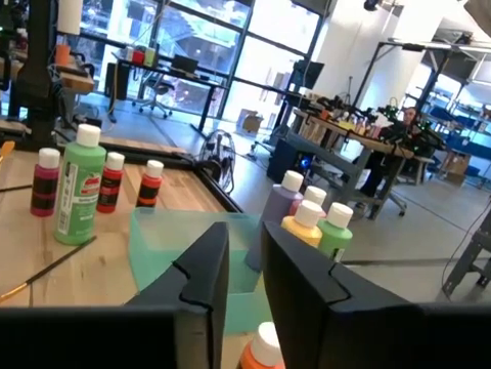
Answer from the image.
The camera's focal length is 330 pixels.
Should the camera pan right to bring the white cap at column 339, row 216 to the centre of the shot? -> yes
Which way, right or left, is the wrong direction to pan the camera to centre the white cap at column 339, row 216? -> left
